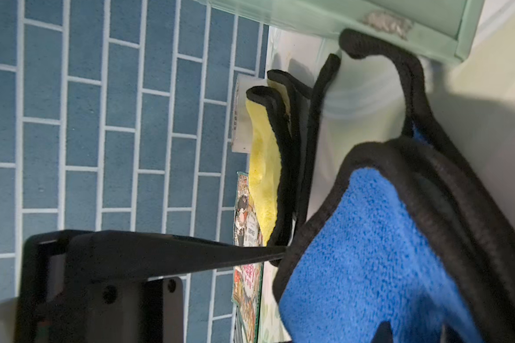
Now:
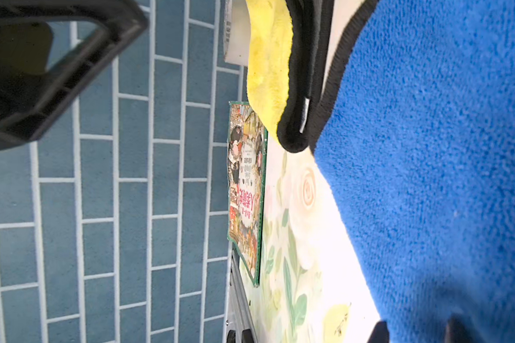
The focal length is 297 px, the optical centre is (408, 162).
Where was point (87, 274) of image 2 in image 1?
hidden
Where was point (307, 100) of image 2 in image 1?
[293, 221]
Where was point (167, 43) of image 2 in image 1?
[183, 122]
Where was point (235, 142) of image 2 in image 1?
[241, 210]
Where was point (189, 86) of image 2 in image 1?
[202, 158]
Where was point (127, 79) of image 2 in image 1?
[147, 156]
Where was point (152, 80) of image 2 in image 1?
[169, 155]
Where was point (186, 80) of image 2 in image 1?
[199, 153]
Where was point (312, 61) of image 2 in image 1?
[298, 187]
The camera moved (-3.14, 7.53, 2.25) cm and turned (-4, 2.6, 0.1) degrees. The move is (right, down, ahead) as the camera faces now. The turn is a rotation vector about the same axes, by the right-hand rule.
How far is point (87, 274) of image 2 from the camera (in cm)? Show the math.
In image 1: hidden, so can't triangulate
Estimated depth ≈ 46.9 cm
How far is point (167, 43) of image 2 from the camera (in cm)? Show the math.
In image 1: (183, 122)
Lens distortion: small, but non-square pixels can throw off triangulation
Estimated depth ≈ 46.3 cm
